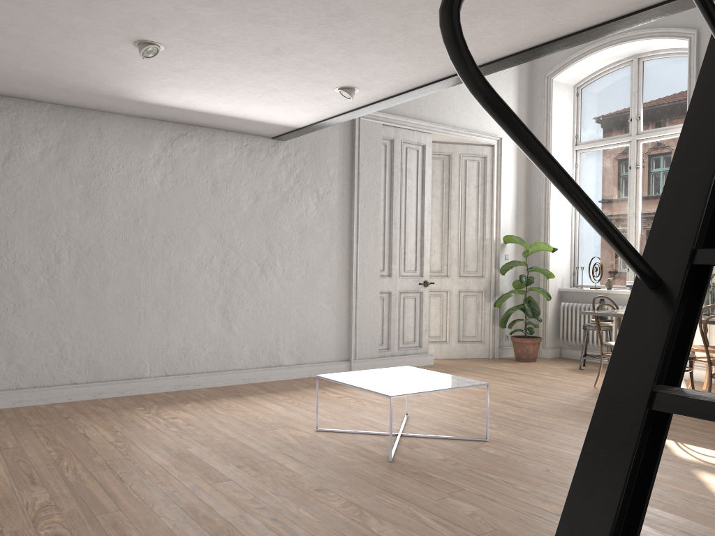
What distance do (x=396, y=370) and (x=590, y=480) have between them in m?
3.75

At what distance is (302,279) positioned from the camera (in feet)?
21.3

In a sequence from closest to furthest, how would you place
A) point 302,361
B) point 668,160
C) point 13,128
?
1. point 13,128
2. point 302,361
3. point 668,160

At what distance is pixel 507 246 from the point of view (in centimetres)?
834

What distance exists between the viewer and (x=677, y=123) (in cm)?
742

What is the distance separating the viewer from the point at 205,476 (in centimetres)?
338

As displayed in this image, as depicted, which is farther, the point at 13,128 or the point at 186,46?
the point at 13,128

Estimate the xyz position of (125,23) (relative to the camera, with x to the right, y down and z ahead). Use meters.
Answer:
(-1.26, -1.36, 3.37)

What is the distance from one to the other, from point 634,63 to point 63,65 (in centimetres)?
672

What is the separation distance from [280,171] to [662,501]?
4522mm

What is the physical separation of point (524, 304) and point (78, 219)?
17.7 ft

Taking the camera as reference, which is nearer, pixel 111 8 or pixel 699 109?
pixel 699 109

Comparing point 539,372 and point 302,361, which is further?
point 539,372

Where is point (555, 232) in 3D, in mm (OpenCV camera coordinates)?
(2671, -557, 8355)

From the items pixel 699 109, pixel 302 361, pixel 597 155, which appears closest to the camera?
pixel 699 109

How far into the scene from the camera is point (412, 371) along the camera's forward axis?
459 centimetres

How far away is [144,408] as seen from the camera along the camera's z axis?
4964mm

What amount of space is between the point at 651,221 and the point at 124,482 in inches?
268

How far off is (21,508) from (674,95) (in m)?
7.77

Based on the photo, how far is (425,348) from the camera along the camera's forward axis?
7540 mm

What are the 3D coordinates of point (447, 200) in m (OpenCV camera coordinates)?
(1.18, -0.95, 8.06)

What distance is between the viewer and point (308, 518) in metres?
2.83

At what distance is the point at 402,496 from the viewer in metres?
3.13
